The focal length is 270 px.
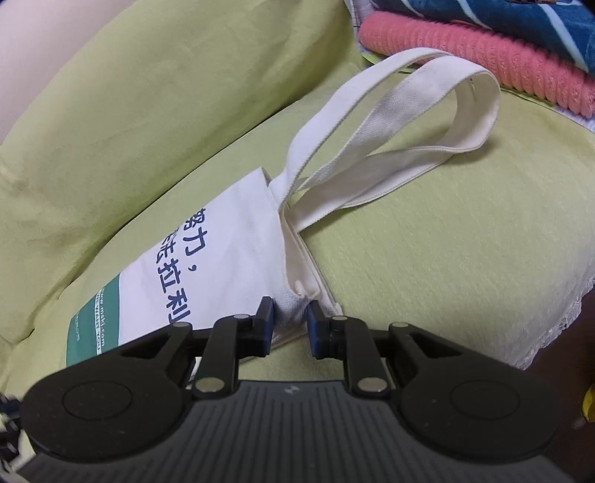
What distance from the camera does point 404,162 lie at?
212 mm

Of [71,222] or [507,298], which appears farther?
[71,222]

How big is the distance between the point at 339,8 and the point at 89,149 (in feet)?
2.09

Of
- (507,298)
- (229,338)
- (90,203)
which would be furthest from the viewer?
(90,203)

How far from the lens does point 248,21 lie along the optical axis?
44.0 centimetres

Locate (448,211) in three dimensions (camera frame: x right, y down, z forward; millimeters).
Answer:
(122, -22, 198)

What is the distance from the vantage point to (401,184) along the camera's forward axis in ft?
0.70

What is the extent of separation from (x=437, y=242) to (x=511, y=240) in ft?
0.19

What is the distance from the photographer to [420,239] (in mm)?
196

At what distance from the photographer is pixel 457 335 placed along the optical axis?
0.461 feet

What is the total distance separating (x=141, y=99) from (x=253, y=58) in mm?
245

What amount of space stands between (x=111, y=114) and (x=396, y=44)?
594mm

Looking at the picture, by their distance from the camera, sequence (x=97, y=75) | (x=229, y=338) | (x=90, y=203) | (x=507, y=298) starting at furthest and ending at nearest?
(x=90, y=203), (x=97, y=75), (x=507, y=298), (x=229, y=338)

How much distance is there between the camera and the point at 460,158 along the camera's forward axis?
216 mm

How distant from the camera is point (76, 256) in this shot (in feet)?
1.93

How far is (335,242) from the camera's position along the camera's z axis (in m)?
0.22

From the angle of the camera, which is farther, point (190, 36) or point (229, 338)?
point (190, 36)

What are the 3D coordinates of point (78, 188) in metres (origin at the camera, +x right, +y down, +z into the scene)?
(-0.503, -0.119, 0.512)

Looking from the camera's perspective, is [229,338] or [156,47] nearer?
[229,338]

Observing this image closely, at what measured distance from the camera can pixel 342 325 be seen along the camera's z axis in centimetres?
9.8

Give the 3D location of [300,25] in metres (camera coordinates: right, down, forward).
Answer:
(0.016, -0.454, 0.471)

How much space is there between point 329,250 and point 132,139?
52.0cm

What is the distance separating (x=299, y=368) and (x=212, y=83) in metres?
0.55
